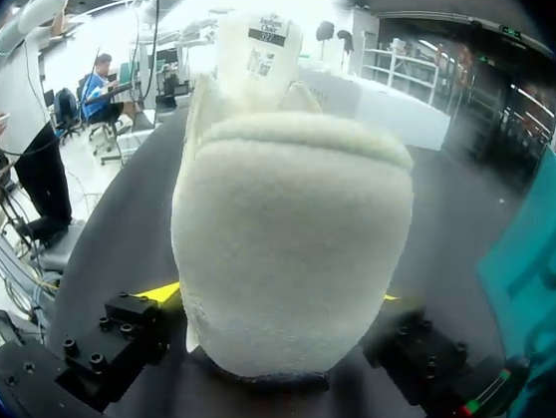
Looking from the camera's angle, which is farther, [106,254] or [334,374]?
[106,254]

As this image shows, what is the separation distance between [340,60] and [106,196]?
4.843m

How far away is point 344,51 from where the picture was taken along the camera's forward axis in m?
3.402

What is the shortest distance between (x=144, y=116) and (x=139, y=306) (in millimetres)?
2023

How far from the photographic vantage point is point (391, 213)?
0.046m

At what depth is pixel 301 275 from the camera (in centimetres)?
4.9

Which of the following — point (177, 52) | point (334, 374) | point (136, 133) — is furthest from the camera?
point (177, 52)

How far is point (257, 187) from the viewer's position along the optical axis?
43 mm

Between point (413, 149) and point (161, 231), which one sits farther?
point (413, 149)

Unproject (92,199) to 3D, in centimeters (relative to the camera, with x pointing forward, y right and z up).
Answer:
(124.6, -154.5, 8.6)

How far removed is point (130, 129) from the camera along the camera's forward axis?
1515 mm

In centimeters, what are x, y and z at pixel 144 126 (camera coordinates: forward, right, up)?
(150.7, -118.3, 74.7)

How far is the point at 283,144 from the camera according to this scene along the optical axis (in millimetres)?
43

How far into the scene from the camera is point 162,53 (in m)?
2.360

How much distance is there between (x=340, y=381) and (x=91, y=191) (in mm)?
2111

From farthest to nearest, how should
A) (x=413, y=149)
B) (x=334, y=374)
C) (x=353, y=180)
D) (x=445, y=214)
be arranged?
(x=413, y=149) → (x=445, y=214) → (x=334, y=374) → (x=353, y=180)

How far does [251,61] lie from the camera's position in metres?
0.129

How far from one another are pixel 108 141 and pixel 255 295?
3278mm

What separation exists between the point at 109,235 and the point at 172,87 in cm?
377.3

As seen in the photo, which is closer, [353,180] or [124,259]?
[353,180]

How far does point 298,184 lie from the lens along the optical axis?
43mm

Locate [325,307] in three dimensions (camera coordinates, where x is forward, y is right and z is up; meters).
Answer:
(0.053, 0.013, -0.027)

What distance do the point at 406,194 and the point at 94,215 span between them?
0.846 ft
